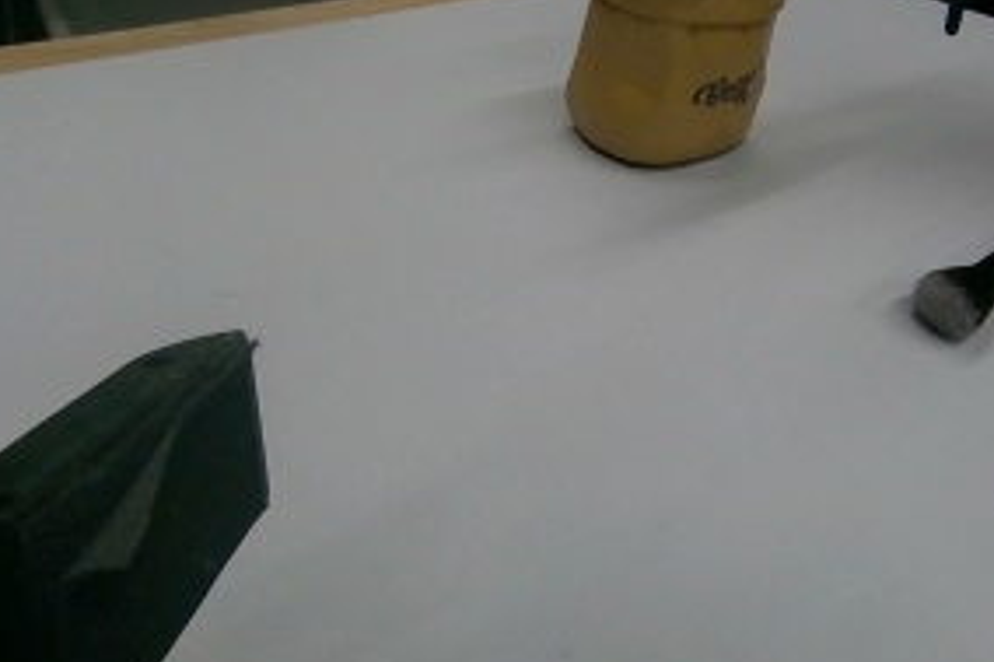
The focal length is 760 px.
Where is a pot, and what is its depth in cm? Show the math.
Position in the image: (673, 50)
Endpoints: (590, 12), (767, 56)
Size in the image = sqrt((767 - 590)^2 + (56 - 12)^2) = 182 px
Real size: about 7.3 cm
Depth = focal length * real size / size in the image = 760 * 7.3 / 182 = 30.5 cm
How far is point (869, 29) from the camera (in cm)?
49.3
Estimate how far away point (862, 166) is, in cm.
33.8
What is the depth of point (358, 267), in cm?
24.8
